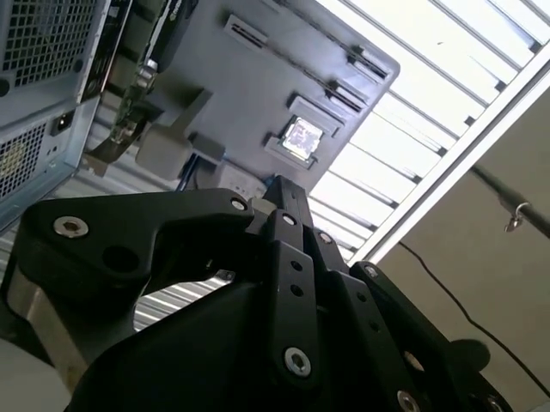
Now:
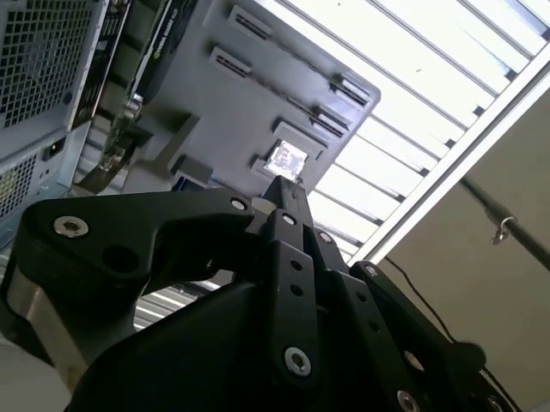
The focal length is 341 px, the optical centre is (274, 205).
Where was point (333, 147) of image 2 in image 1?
[350, 124]
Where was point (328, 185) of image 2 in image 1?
[343, 166]
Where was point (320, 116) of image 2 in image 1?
[337, 89]
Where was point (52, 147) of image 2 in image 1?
[61, 121]
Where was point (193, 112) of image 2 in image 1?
[206, 87]
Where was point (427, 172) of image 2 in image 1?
[445, 151]
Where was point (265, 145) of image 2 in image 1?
[279, 122]
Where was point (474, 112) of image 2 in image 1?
[496, 87]
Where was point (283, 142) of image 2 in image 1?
[298, 118]
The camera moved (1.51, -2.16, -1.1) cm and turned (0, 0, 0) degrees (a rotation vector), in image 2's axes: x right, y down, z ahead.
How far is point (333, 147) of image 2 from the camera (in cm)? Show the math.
In image 1: (350, 124)
Lens distortion: small
Without the rotation = (350, 124) rotated by (0, 0, 0) degrees = (350, 124)
Parallax in y = 124 - 147 = -23 px
Pixels from centre = 124 - 205 = -81 px
Depth = (focal length × move down - pixels from centre × move ahead) / parallax = (341 × (-2.16) - (-81) × (-1.1)) / (-23) = (-736.56 - 89.1) / (-23) = -825.66 / (-23) = 35.9 cm
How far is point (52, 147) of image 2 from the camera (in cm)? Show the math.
In image 1: (61, 121)
Lens distortion: small
Without the rotation = (61, 121) rotated by (0, 0, 0) degrees = (61, 121)
Parallax in y = 121 - 147 = -26 px
Pixels from centre = 121 - 205 = -84 px
Depth = (focal length × move down - pixels from centre × move ahead) / parallax = (341 × (-2.16) - (-84) × (-1.1)) / (-26) = (-736.56 - 92.4) / (-26) = -828.96 / (-26) = 31.9 cm
